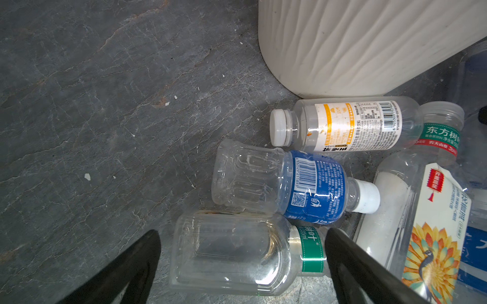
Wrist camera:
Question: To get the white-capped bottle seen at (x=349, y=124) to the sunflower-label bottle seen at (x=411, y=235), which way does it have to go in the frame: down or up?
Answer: Down.

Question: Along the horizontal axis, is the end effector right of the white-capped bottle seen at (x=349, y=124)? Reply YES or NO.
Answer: NO.

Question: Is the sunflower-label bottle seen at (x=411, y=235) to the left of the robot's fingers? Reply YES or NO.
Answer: NO.

